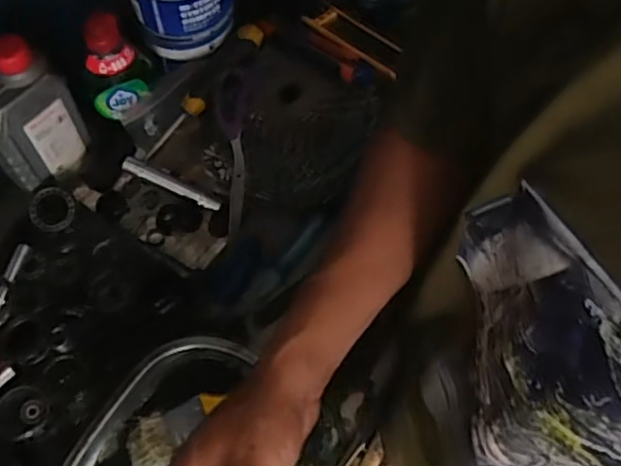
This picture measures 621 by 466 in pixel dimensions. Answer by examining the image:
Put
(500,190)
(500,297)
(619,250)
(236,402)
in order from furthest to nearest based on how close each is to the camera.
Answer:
(236,402) > (500,297) > (500,190) > (619,250)

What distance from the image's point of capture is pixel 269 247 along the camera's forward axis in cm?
62.1

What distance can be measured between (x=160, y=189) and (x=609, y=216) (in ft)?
1.558

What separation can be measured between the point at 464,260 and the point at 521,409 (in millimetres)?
79

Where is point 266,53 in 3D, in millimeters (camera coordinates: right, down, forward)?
(-46, -186, 638)

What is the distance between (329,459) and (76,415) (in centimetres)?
21.7

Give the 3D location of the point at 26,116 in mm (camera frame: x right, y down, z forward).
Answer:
(-243, -101, 524)

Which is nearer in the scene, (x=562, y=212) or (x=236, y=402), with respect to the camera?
(x=562, y=212)

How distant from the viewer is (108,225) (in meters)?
0.620

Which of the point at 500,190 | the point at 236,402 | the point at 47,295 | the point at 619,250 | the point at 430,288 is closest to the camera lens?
the point at 619,250

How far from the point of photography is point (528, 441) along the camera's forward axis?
0.343 meters

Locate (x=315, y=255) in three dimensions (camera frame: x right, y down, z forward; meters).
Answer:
(0.004, 0.019, 0.610)

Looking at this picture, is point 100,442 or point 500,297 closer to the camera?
point 500,297

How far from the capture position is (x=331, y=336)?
433 millimetres

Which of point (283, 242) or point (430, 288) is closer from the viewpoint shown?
point (430, 288)

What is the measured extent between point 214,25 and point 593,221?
0.460 metres

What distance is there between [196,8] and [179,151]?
15.3 centimetres

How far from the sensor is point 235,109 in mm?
642

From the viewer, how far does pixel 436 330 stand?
45.5cm

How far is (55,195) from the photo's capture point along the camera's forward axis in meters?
0.601

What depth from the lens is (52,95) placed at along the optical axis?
52.9 cm

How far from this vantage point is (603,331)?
252mm

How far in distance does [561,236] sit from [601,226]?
0.020m
